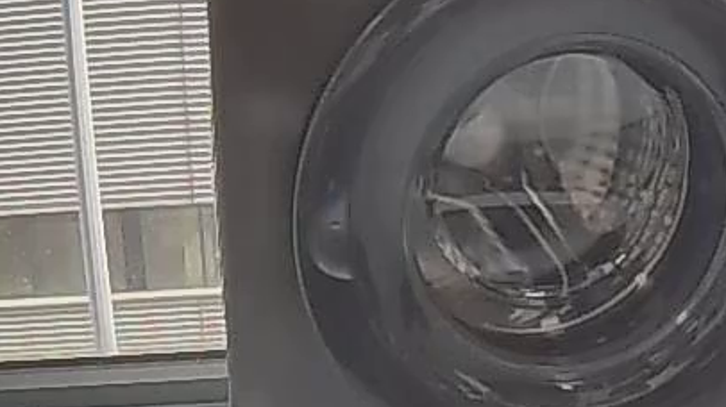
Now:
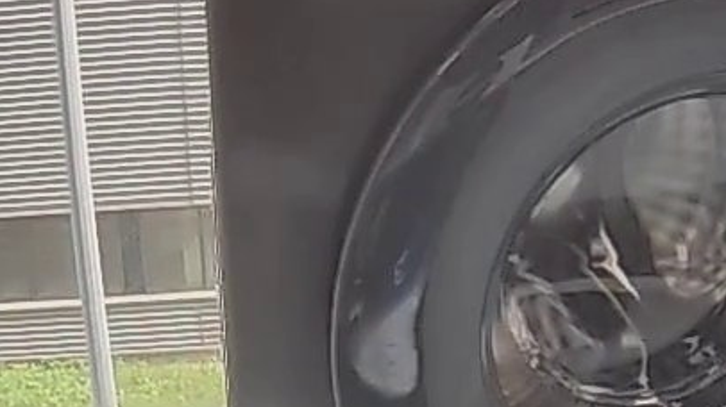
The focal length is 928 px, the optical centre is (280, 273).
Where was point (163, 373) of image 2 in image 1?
[168, 315]
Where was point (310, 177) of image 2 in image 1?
[277, 111]
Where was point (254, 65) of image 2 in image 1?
[240, 32]
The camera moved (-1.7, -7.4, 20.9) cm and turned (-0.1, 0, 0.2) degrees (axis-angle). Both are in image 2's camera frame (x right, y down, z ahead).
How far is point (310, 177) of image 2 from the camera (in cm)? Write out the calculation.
Match in image 1: (277, 111)
Lens distortion: small
Corrected for the turn = (277, 111) rotated by (0.1, 0, -0.2) degrees = (276, 109)
Parallax in y = 109 - 177 = -68 px
Pixels from centre = 109 - 273 = -164 px
Depth = (focal length * move down - pixels from centre * move ahead) / parallax = (928 * (-7.4) - (-164) * 20.9) / (-68) = (-6867.2 - (-3427.6)) / (-68) = -3439.6 / (-68) = 50.6 cm
